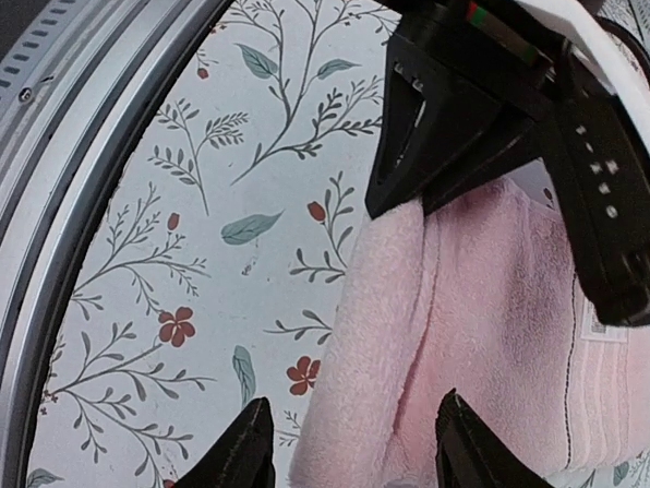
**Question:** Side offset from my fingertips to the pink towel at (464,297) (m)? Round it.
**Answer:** 0.05m right.

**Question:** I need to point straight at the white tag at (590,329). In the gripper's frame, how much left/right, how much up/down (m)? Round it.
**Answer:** It's 0.14m right and 0.04m down.

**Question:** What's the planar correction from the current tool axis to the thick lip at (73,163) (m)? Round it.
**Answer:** It's 0.15m left and 0.05m up.

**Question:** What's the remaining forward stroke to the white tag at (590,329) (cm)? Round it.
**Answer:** About 7cm along the axis.

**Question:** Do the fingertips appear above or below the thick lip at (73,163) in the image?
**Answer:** The fingertips appear below the thick lip at (73,163) in the image.

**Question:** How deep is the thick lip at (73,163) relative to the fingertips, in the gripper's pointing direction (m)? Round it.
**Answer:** About 0.10m.

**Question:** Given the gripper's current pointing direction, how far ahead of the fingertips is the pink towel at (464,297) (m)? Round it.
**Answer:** About 0.07m.

